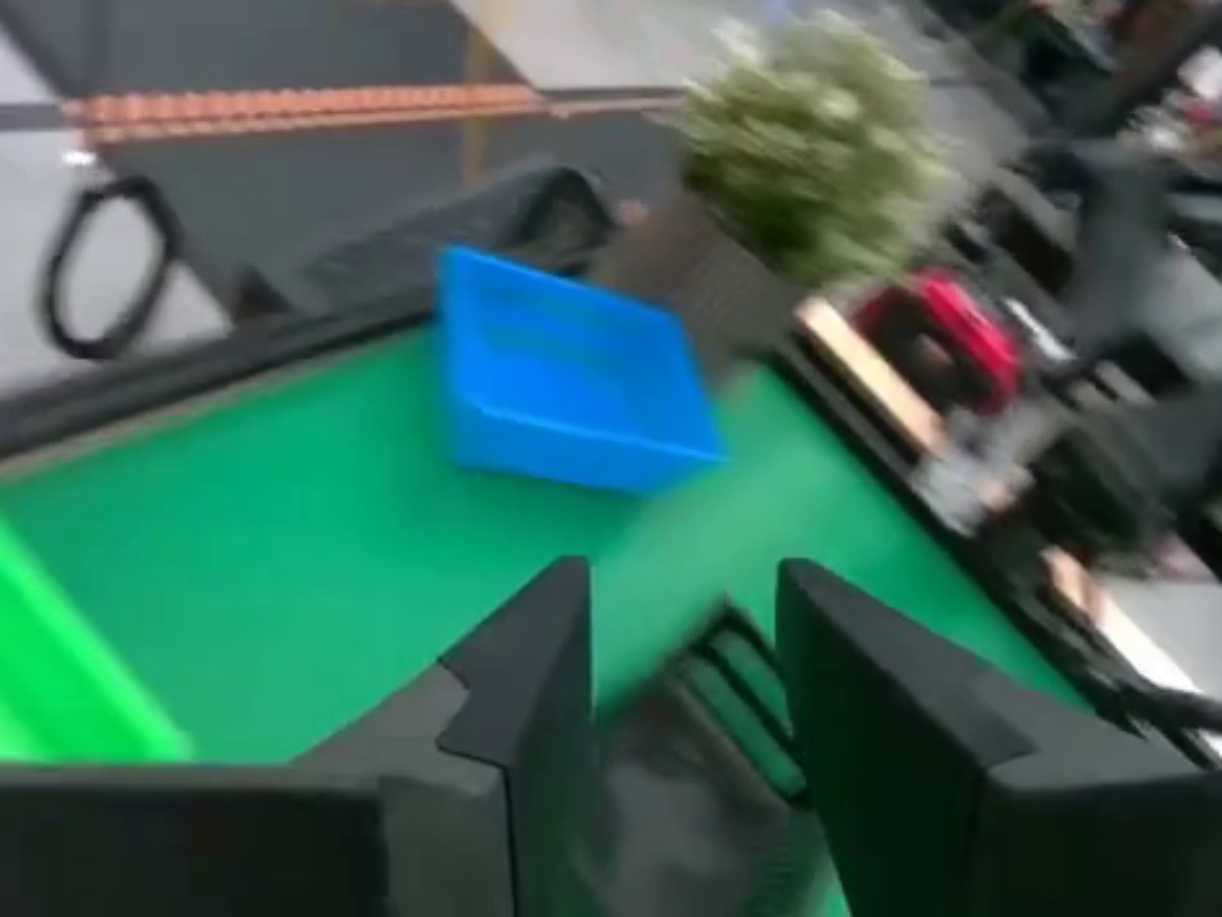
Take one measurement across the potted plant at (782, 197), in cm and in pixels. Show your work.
Real size ≈ 19.7 cm
Edge pixels: (695, 339), (879, 42)
Size in the image = sqrt((879 - 695)^2 + (339 - 42)^2) = 349 px
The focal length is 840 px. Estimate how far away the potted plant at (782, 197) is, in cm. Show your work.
Distance from the camera = focal length * real size / size in the image = 840 * 19.7 / 349 = 47.4 cm
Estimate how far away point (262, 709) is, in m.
0.306
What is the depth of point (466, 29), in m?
2.666
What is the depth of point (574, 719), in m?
0.089
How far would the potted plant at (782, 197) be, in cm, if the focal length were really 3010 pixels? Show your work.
Distance from the camera = focal length * real size / size in the image = 3010 * 19.7 / 349 = 169.9 cm
